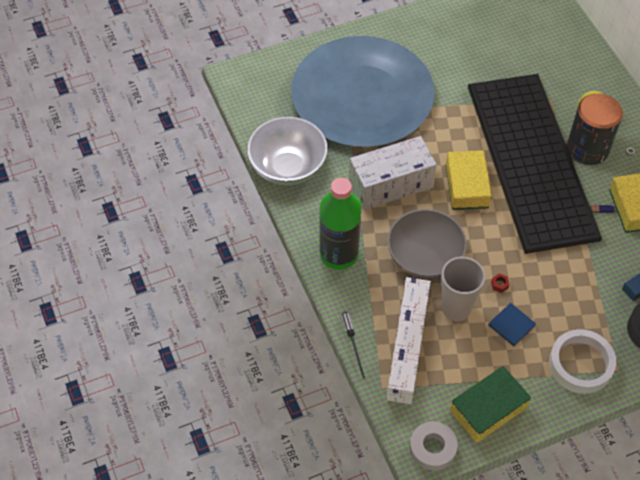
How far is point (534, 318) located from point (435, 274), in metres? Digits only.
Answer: 0.17
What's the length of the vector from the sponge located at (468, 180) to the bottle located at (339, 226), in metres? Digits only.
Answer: 0.28
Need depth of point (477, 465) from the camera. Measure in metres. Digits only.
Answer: 1.69
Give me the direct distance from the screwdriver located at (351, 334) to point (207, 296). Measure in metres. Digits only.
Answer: 0.92
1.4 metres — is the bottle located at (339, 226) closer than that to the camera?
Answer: no
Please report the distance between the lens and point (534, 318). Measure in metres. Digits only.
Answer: 1.83
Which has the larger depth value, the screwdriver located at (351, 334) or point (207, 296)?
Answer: point (207, 296)
